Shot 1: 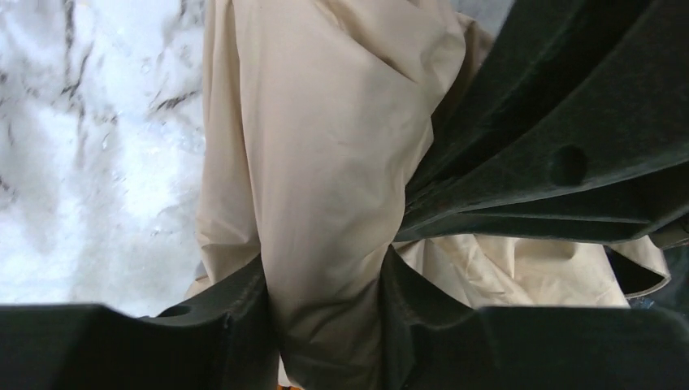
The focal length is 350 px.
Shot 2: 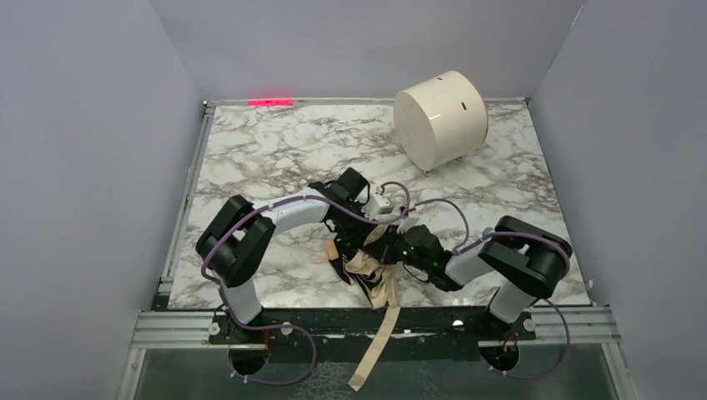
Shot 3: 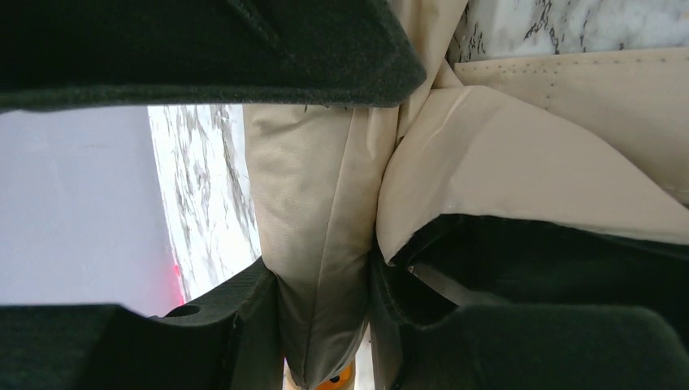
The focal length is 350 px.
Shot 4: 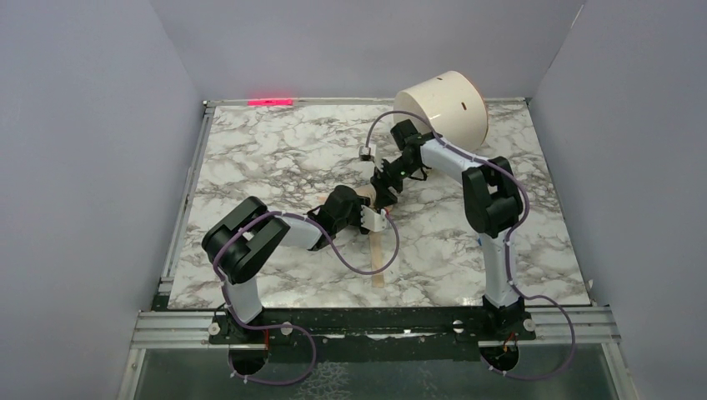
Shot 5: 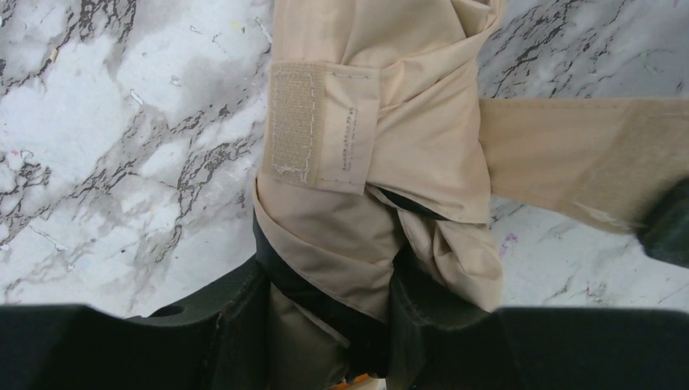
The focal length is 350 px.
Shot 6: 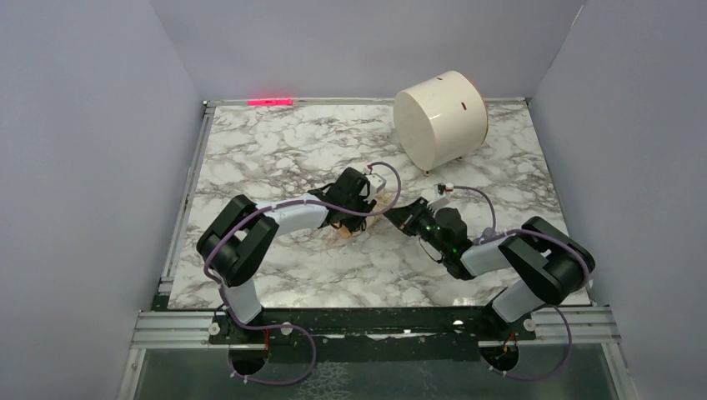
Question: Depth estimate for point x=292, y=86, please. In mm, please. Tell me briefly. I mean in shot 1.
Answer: It's about 82mm away.

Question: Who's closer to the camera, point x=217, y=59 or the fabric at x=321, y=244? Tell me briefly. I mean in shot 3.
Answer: That's point x=217, y=59.

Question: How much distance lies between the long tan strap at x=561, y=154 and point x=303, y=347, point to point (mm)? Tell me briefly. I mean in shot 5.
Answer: I get 84mm.

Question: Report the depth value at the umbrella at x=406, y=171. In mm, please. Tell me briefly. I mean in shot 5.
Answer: Close to 88mm.

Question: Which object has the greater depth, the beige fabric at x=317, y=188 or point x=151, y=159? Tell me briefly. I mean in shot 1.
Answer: The more distant is point x=151, y=159.

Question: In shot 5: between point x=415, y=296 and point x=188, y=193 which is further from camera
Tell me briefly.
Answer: Point x=188, y=193.

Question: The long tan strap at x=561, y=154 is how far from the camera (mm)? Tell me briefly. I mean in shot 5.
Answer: 83mm.

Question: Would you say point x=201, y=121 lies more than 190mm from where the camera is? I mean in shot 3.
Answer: yes

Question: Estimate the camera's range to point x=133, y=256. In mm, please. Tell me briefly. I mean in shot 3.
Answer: Maybe 506mm.

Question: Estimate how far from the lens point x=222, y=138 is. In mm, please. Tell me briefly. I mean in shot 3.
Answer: 270mm, roughly.

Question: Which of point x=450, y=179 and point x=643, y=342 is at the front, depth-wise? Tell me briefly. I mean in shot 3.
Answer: That's point x=643, y=342.

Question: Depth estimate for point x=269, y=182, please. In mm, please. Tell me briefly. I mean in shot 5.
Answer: I'd say 93mm.

